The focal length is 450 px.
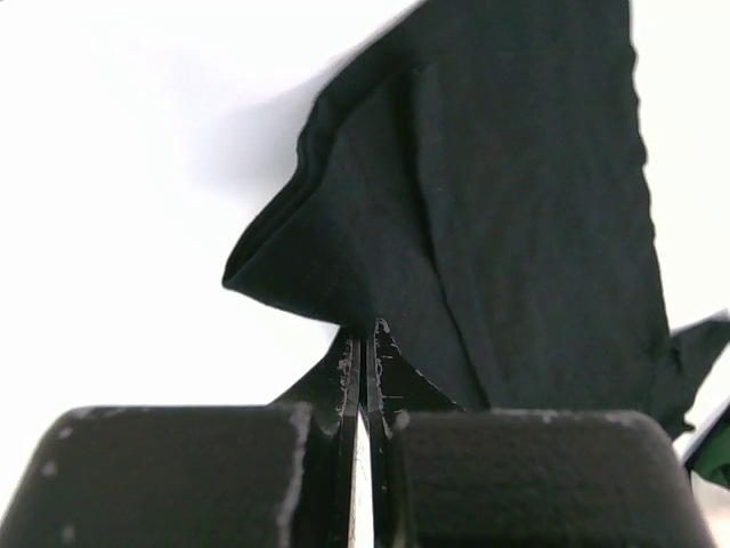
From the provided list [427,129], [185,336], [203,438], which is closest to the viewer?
[203,438]

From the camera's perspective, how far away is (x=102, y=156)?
15.2 centimetres

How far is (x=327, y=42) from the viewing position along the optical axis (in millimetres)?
179

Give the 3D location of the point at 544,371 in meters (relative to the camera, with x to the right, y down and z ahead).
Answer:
(0.133, 0.071, 0.337)

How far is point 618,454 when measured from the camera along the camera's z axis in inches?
1.27

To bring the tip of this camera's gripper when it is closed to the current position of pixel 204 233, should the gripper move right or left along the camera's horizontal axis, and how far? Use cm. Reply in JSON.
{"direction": "left", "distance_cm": 6.4}

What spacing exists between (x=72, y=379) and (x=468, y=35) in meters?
0.224

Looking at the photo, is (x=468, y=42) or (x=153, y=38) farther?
(x=468, y=42)

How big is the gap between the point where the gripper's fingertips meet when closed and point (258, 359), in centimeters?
7.9

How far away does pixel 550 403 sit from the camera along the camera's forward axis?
0.357 m

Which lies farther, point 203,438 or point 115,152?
point 115,152

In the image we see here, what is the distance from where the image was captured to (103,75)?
14.5 centimetres

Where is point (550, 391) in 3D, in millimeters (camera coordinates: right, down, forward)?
(144, 90, 351)

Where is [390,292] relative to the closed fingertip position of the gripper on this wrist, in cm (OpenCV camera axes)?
(1.3, -1.0, 8.0)

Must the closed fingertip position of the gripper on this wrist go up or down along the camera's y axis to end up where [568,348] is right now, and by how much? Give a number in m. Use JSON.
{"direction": "down", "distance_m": 0.038}

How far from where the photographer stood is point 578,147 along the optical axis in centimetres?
28.0

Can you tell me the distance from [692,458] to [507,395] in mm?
529

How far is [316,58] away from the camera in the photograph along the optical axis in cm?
17.9

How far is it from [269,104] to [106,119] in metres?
0.058

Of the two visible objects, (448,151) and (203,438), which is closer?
(203,438)

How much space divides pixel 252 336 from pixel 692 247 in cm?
42.0

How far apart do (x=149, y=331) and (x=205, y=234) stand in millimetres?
45

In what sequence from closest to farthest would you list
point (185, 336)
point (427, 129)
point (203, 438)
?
point (203, 438) < point (185, 336) < point (427, 129)

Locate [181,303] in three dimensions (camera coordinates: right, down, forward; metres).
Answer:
(-0.076, 0.010, 0.181)

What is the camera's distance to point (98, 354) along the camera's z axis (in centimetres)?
17.0

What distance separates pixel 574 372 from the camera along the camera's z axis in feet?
1.191
